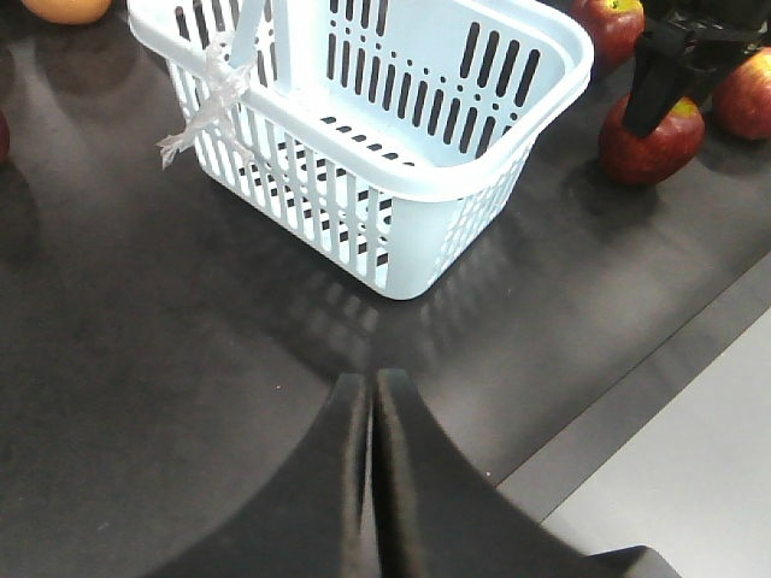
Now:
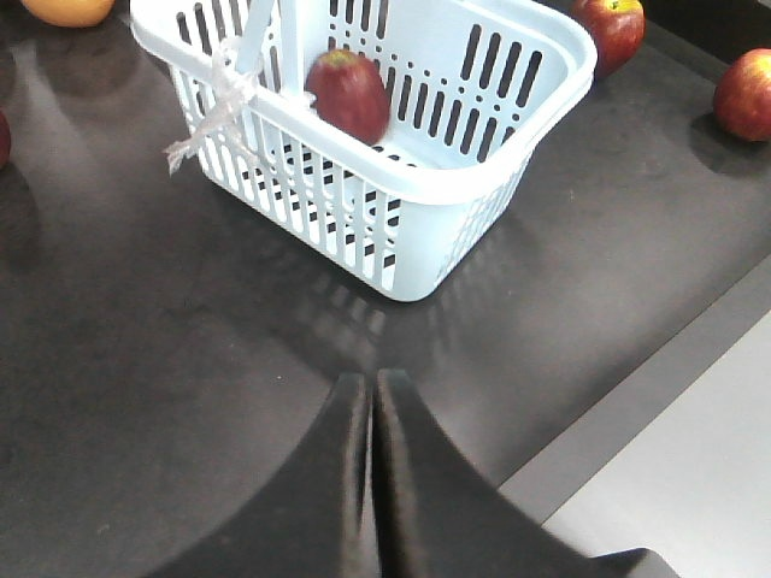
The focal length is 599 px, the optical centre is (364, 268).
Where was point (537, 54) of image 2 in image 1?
[535, 53]
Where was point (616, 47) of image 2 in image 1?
[615, 46]
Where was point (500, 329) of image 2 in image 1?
[497, 327]
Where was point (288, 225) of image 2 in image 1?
[284, 222]
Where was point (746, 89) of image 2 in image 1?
[744, 87]
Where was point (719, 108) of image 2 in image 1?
[718, 107]
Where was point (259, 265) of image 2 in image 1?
[257, 263]
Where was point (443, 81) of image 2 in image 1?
[442, 79]
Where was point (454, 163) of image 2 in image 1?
[453, 161]
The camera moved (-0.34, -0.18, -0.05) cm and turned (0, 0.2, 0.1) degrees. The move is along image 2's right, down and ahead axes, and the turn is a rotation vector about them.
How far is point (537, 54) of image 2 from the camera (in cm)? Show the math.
Same point in image 1: (535, 53)
Lens distortion: small
Without the rotation = (535, 53) rotated by (0, -0.2, -0.1) degrees = (532, 53)
Shift in x = 532 - 537 = -5 px, too small to triangulate
Depth by eye ~ 42.4 cm
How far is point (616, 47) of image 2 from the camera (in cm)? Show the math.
Same point in image 1: (615, 46)
Lens distortion: small
Without the rotation = (615, 46) rotated by (0, -0.2, -0.1) degrees = (612, 46)
Shift in x = 612 - 616 = -4 px, too small to triangulate
Depth by eye ~ 55.9 cm
